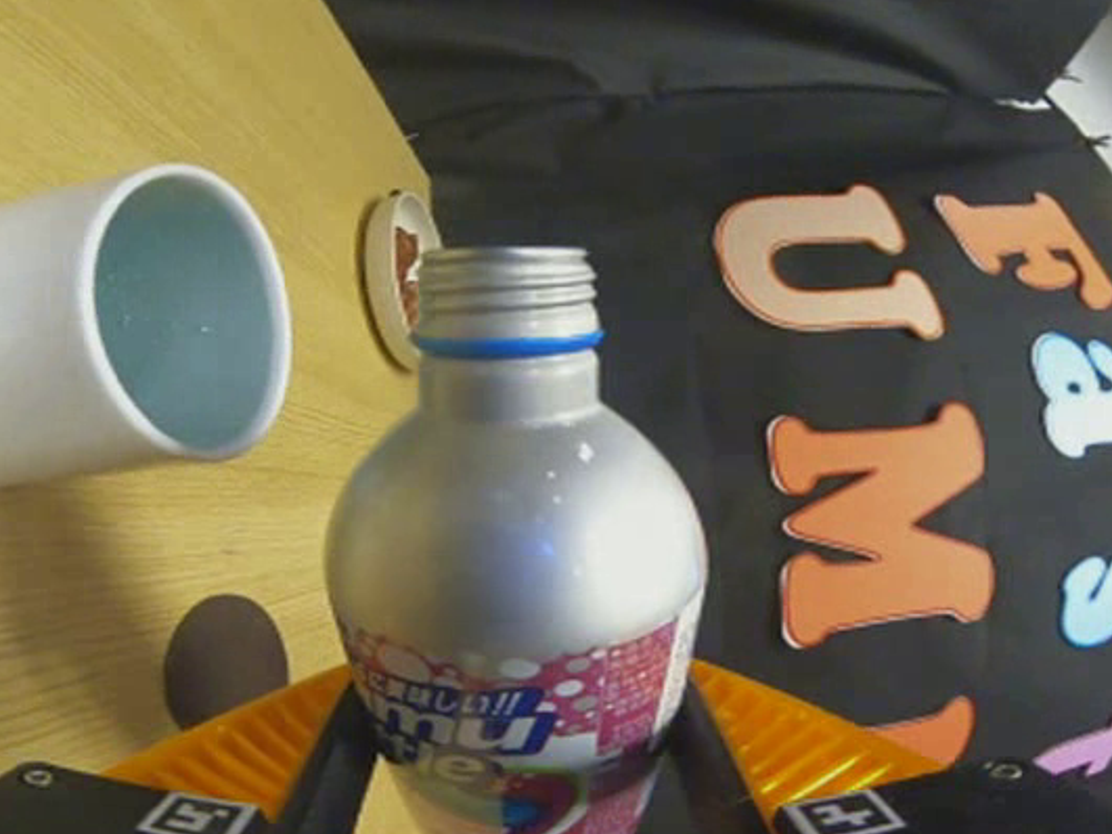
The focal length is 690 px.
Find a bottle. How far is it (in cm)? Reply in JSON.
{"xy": [518, 547], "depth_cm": 9.2}
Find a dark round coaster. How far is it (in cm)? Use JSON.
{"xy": [229, 659], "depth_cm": 27.0}
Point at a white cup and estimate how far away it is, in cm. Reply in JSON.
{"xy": [53, 344], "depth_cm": 10.1}
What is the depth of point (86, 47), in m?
0.196
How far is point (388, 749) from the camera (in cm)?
11.8
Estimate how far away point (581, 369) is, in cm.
10.1
